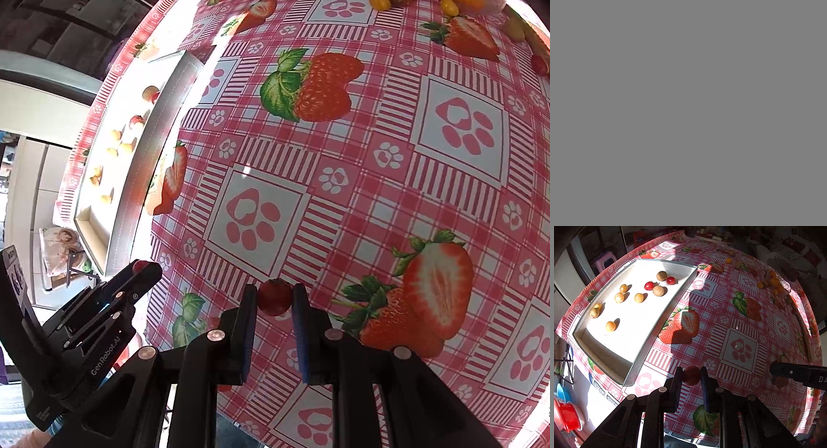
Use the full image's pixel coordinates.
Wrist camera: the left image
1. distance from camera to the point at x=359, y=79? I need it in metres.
0.142 metres
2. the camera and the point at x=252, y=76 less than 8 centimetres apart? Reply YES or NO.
NO
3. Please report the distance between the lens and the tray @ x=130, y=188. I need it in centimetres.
21.6 centimetres
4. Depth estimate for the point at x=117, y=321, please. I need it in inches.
4.2 inches
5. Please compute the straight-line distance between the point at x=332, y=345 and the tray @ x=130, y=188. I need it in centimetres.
24.6 centimetres
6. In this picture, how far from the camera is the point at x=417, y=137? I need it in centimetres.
12.2 centimetres
